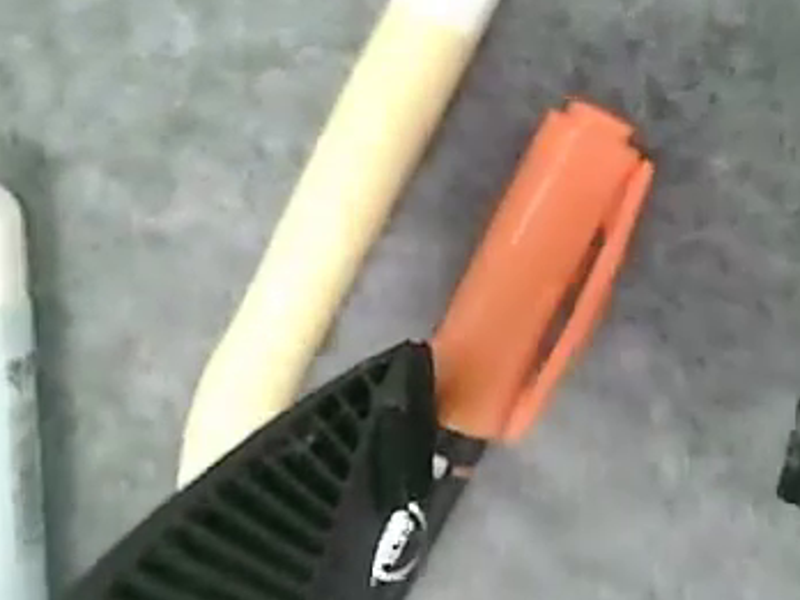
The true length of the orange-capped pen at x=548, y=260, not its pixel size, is 43 millimetres.
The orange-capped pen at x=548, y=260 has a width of 17 millimetres.
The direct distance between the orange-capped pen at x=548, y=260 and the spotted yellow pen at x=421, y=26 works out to 32 millimetres.
